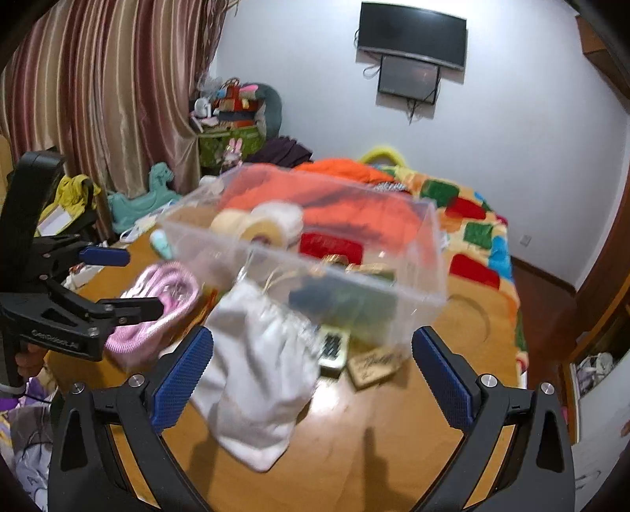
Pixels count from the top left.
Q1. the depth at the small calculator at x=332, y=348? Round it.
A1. 18 cm.

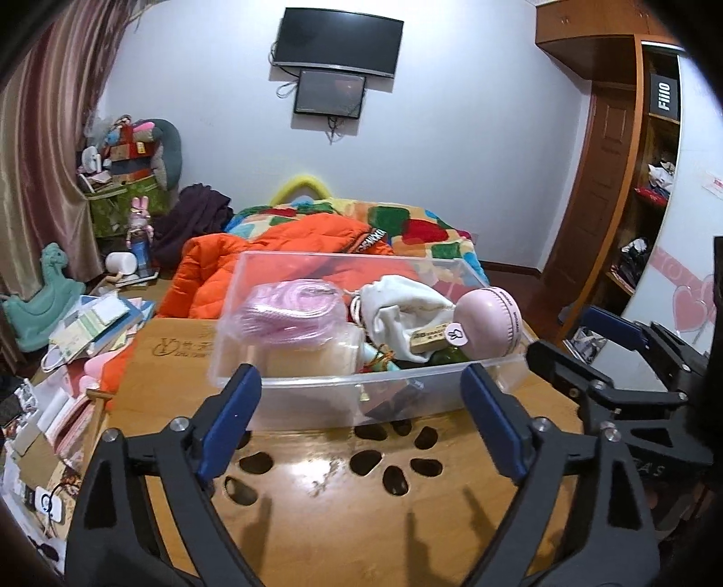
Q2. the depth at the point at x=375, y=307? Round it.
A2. 26 cm.

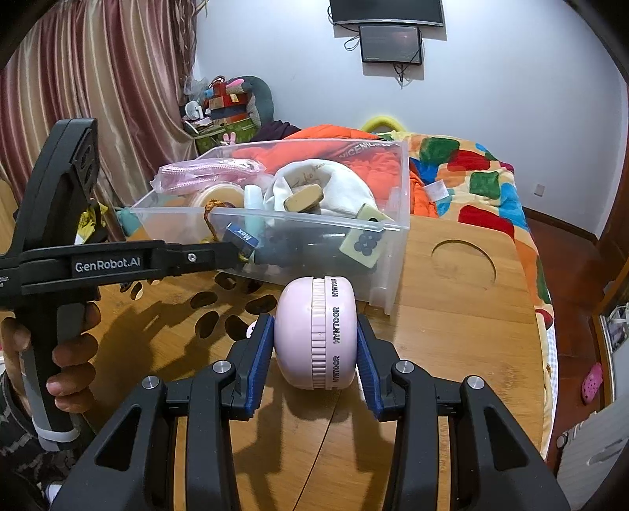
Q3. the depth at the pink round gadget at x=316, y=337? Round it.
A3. 10 cm.

